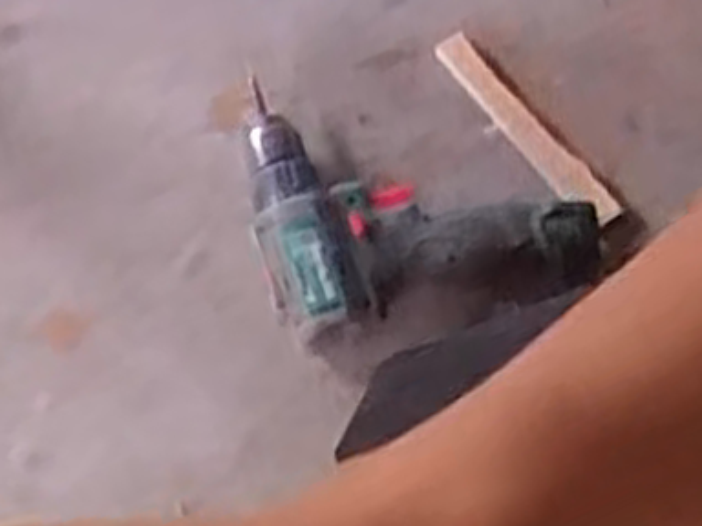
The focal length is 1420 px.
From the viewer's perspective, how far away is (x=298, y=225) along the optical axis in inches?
33.96

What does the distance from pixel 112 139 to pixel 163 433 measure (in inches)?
8.07

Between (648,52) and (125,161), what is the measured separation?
35.2 cm

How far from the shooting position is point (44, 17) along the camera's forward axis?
3.242 ft

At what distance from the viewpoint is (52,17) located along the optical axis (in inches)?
38.90

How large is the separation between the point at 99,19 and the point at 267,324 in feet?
0.829

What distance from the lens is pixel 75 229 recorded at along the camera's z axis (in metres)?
0.933

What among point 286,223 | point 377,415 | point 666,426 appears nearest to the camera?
point 666,426

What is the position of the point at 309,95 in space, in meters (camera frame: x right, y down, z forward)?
(-0.027, -0.111, 0.954)

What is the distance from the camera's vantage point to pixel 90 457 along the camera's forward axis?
87.7 centimetres

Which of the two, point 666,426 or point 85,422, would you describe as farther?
point 85,422

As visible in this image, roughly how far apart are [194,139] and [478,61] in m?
0.194

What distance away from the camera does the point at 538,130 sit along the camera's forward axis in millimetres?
930

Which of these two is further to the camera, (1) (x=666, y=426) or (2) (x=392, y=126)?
(2) (x=392, y=126)

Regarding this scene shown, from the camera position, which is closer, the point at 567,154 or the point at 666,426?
the point at 666,426

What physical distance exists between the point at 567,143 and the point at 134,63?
0.969 feet

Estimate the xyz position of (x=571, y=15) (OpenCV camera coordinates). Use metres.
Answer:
(0.147, -0.165, 0.964)

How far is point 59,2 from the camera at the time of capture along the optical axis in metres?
0.994

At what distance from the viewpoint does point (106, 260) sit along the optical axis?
0.923 metres

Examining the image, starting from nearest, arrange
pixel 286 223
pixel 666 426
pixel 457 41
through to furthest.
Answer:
pixel 666 426 < pixel 286 223 < pixel 457 41

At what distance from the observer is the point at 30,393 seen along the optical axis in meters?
0.898

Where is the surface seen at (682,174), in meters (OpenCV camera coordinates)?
(0.210, -0.056, 0.908)

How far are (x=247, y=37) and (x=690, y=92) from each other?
0.968 feet
